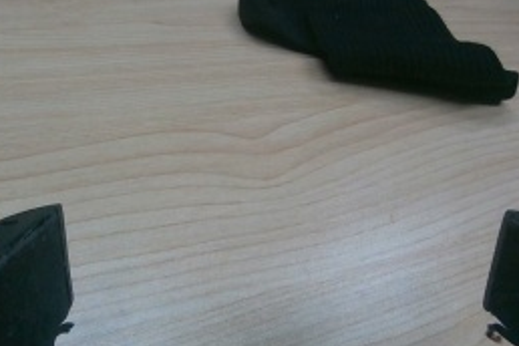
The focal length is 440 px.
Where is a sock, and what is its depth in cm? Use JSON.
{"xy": [385, 37], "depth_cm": 22.7}
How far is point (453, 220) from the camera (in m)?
0.173
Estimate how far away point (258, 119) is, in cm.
20.2
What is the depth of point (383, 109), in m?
0.218
